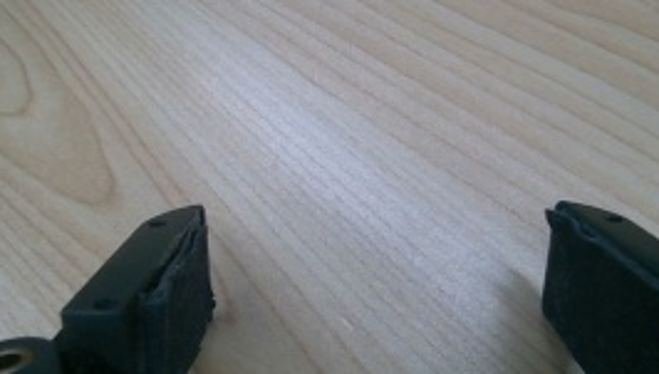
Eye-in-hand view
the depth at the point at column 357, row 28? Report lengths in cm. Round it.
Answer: 15 centimeters.
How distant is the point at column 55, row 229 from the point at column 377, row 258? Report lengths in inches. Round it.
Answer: 3 inches.
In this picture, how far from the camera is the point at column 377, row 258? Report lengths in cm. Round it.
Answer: 11 centimeters.
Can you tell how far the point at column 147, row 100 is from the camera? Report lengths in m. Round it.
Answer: 0.14 meters.
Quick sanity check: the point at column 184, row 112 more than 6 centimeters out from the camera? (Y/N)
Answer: Y.
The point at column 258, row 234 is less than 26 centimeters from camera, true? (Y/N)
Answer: Y.
